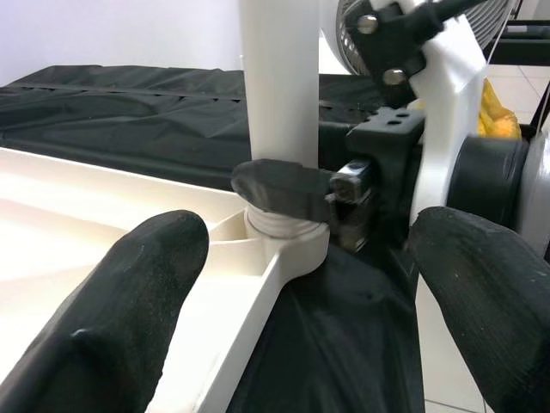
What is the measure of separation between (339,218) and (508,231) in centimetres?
8.0

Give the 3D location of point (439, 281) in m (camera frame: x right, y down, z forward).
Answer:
(0.039, 0.018, 0.085)

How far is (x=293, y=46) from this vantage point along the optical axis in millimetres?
147

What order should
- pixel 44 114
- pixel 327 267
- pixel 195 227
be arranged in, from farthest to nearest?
1. pixel 44 114
2. pixel 327 267
3. pixel 195 227

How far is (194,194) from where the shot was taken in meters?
0.23

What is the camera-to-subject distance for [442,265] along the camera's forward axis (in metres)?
0.08

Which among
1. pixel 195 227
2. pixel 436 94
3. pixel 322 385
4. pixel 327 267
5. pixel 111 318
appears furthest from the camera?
pixel 327 267

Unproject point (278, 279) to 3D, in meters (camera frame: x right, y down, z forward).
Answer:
(-0.002, 0.040, 0.199)

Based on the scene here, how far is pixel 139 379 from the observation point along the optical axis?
62 millimetres

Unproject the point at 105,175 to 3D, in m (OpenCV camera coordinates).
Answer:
(-0.135, -0.026, 0.265)

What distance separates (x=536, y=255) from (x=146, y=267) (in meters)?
0.08

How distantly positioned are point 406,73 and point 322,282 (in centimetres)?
13.1

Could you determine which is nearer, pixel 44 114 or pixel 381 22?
pixel 381 22

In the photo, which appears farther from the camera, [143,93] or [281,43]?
[143,93]

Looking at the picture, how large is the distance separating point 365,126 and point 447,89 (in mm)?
36

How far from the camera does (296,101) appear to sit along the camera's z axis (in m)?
0.16

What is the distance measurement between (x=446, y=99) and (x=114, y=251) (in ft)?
0.38

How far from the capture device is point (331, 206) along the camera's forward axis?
146mm

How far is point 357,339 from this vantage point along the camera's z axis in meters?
0.19

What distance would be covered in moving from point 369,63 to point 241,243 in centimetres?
11.6

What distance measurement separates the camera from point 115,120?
0.39m

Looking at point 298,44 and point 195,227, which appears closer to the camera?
point 195,227

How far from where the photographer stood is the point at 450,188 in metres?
0.13
